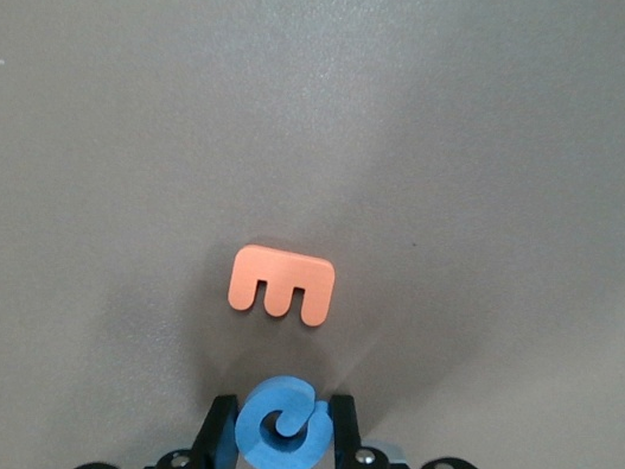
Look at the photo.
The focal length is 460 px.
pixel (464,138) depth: 145 millimetres.
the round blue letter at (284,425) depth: 143 millimetres.
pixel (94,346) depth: 153 millimetres.
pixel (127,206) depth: 149 millimetres.
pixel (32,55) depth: 144 millimetres.
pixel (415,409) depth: 154 millimetres.
